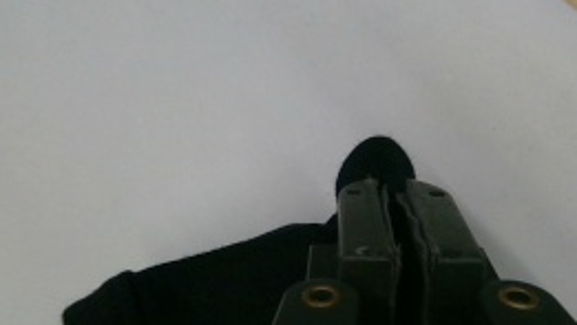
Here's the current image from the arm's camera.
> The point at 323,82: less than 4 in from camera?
no
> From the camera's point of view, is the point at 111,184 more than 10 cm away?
yes
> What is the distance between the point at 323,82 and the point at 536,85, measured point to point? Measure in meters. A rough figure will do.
0.08 m
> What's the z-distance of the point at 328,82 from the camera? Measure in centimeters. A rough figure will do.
18 cm
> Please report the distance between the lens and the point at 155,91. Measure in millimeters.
191 mm
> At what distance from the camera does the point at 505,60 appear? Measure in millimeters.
178 mm
